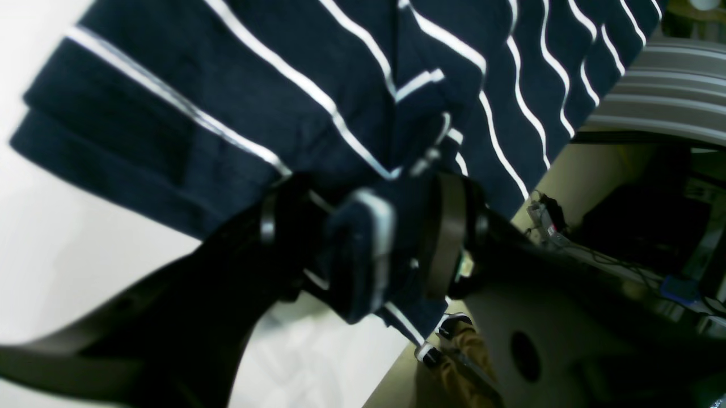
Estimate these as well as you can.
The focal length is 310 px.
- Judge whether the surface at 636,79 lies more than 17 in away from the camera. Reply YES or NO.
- NO.
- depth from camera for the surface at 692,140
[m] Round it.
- I'd estimate 0.24 m.
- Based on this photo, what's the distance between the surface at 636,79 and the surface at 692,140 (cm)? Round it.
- Just about 7 cm.
